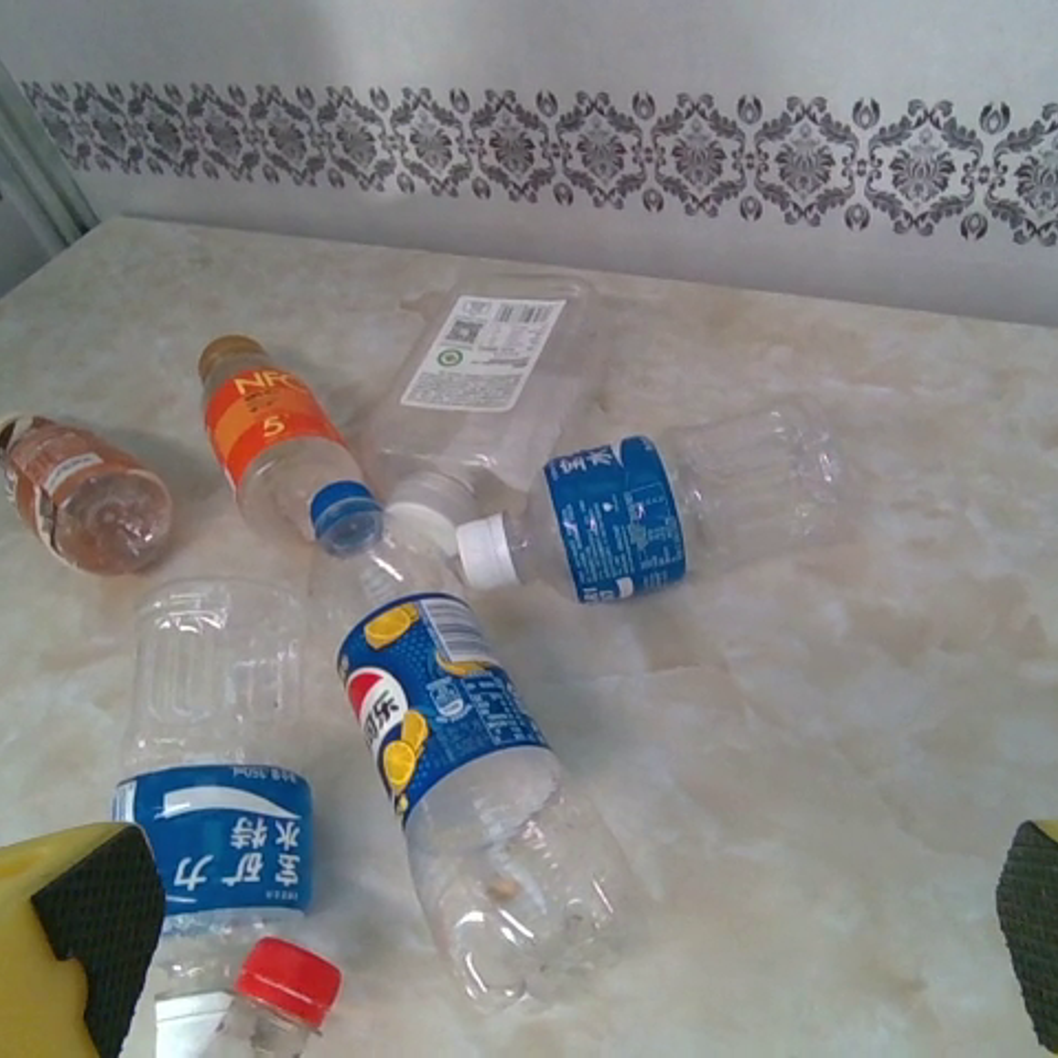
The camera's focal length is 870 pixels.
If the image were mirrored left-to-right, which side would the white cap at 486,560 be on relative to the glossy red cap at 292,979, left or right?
left

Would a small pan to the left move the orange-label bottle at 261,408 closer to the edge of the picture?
no

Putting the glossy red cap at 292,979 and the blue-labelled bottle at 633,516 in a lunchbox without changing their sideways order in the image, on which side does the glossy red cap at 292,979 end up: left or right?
left

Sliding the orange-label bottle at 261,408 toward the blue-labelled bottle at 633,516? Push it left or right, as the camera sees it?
right

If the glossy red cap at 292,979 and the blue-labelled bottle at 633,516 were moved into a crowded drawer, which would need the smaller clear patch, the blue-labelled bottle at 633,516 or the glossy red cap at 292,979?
the glossy red cap

